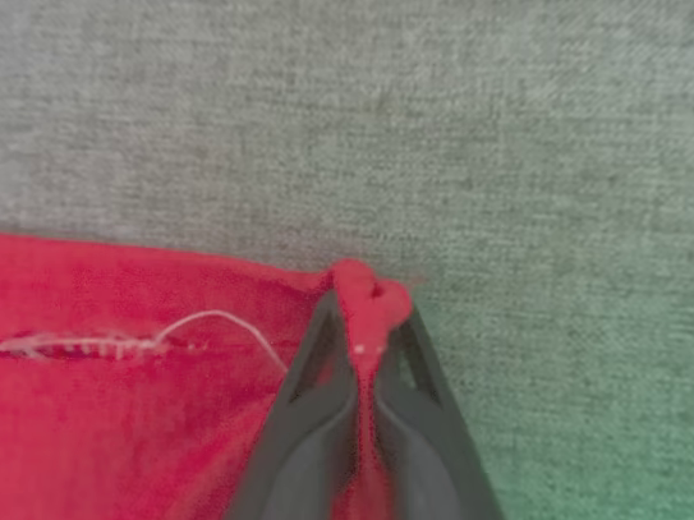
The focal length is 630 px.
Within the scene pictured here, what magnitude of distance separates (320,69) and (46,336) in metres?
0.057

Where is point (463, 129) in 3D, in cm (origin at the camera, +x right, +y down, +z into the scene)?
(1.7, -1.9, 9.0)

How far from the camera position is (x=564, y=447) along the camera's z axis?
90 mm

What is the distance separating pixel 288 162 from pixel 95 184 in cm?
3.0

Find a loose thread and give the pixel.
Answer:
(225, 317)

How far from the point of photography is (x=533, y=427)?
9.1 centimetres

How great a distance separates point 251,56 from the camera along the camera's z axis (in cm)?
9.3

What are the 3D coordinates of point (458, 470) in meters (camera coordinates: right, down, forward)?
(0.011, 0.021, 0.066)

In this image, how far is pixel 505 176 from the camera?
0.090 meters

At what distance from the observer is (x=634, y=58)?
0.287 ft

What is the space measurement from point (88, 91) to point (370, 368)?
61 mm

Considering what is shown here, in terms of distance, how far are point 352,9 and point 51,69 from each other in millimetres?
48

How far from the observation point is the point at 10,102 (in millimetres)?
98

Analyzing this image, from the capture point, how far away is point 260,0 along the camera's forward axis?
0.093 meters

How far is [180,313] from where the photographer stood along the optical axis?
93 millimetres
